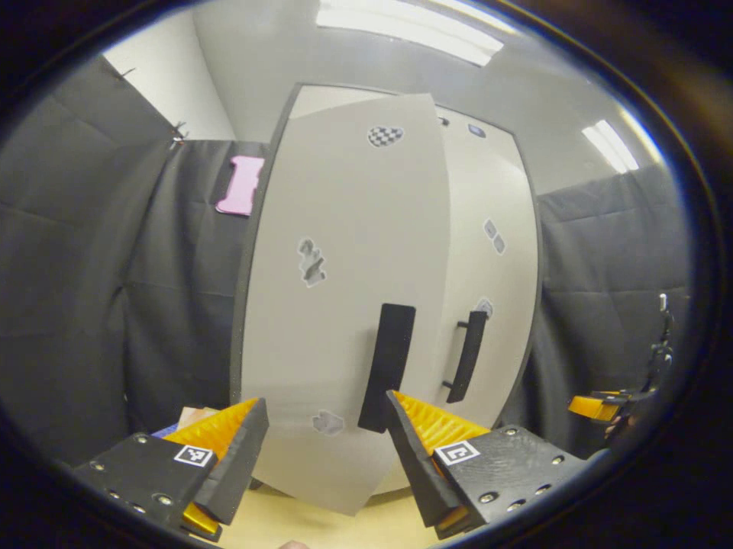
> Give me the range from the camera to the point at (142, 406).
~52.9 cm
> does the point at (187, 240) exceed 40 cm in distance from the camera
Write 1 for yes and 0 for no.
1
> Relative to the camera, is the point at (247, 200) nearer than the point at (185, 258)? Write 1 for yes and 0 for no.
0
> Which one is closer up, the point at (146, 138) or the point at (161, 153)?
The point at (146, 138)
> From the camera, how far is the point at (208, 351)?
~76.0 cm
